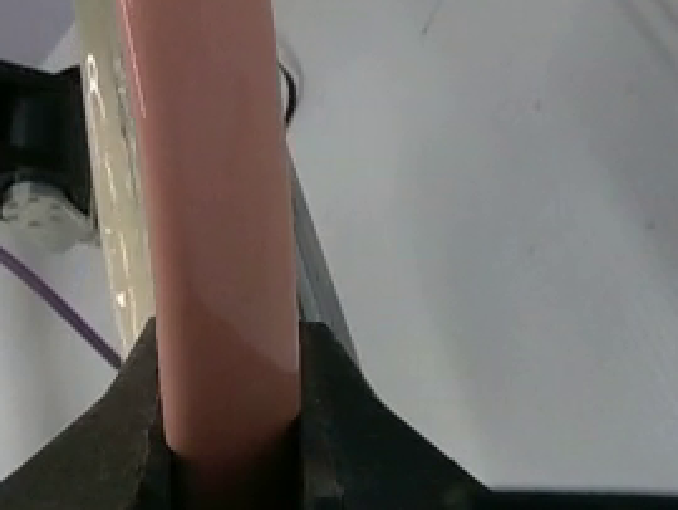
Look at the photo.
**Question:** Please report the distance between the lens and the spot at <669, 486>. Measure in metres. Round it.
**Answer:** 0.37 m

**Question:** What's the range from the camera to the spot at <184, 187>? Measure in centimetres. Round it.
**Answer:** 9 cm

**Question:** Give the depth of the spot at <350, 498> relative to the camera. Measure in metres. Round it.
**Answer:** 0.08 m

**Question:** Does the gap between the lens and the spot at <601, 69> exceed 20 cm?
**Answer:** yes

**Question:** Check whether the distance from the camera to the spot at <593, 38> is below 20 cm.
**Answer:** no

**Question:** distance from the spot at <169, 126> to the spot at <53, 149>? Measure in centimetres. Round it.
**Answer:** 45 cm

